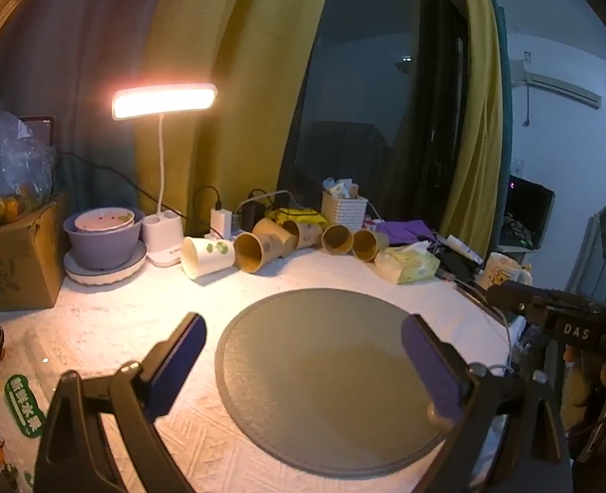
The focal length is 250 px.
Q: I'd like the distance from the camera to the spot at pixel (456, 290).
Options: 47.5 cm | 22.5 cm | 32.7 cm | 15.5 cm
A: 47.5 cm
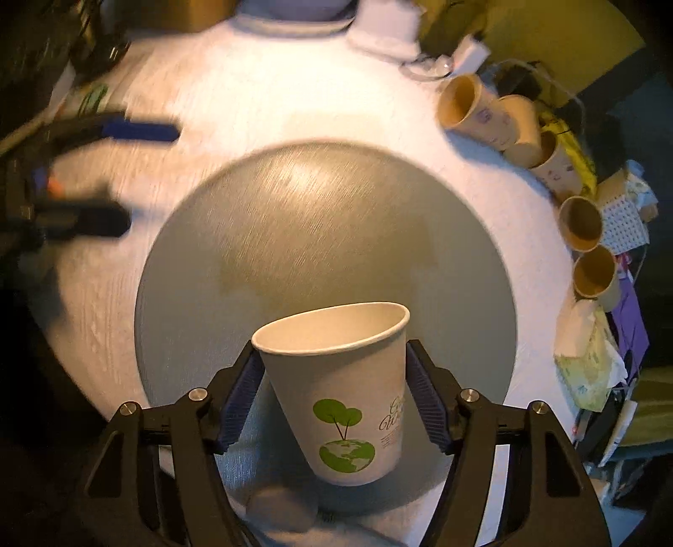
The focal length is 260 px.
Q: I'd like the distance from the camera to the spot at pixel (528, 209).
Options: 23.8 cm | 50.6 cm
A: 23.8 cm
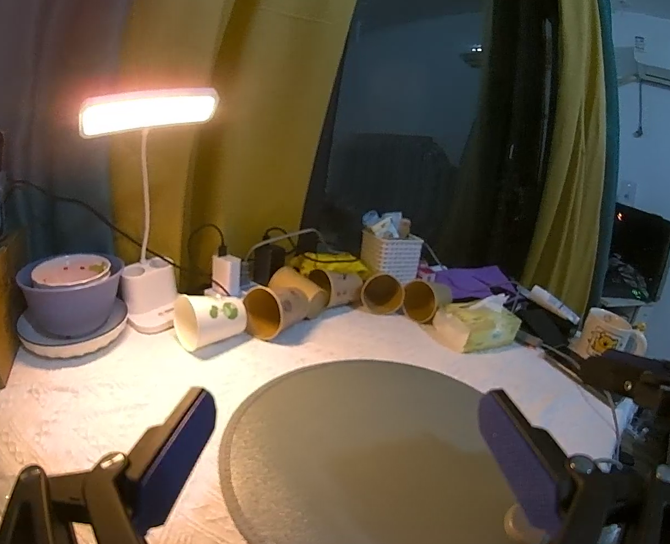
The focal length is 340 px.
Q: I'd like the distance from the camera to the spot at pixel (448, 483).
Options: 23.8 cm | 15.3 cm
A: 23.8 cm
